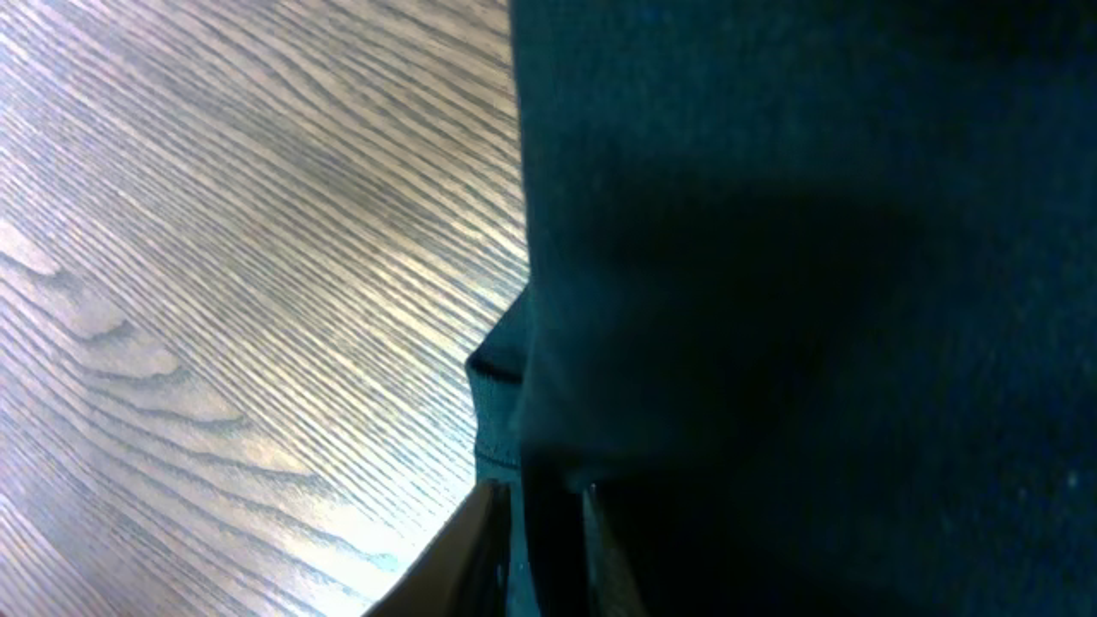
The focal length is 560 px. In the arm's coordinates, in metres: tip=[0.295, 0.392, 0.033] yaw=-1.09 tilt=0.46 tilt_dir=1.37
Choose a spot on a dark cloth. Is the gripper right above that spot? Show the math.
Dark cloth: pixel (794, 359)
Spot straight below the gripper: (605, 428)
Gap right in the image ≈ 0.041 m
Gap up in the image ≈ 0.018 m
Image right, in the arm's axes = (cos(yaw), sin(yaw)) = (cos(-1.09), sin(-1.09)) = (0.462, -0.887)
Image up, in the arm's axes = (-sin(yaw), cos(yaw)) = (0.887, 0.462)
Move = gap right × image right + gap up × image up = 0.041 × (0.462, -0.887) + 0.018 × (0.887, 0.462) = (0.035, -0.028) m
Goal = tip + move = (0.295, 0.392) + (0.035, -0.028) = (0.330, 0.364) m
Length of the move = √(0.035² + (-0.028)²) = 0.045 m
Lined up (within 0.02 m)? 0.045 ≥ 0.02, so no
